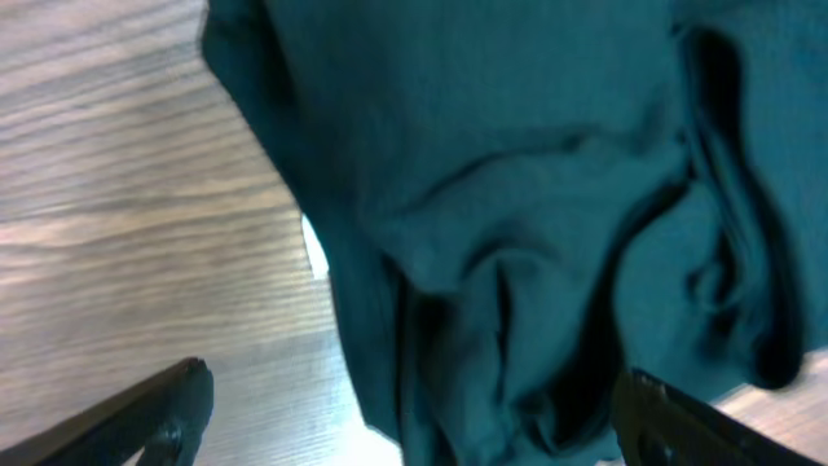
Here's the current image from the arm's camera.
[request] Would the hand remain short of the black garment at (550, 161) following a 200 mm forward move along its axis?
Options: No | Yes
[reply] No
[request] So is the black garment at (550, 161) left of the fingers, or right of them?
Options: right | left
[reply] right
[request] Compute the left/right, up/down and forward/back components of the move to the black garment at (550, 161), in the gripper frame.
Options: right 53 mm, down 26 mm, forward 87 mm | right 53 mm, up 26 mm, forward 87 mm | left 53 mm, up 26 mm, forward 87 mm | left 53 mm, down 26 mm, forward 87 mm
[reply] right 53 mm, up 26 mm, forward 87 mm
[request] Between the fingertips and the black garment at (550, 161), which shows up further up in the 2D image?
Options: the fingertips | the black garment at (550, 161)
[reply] the black garment at (550, 161)
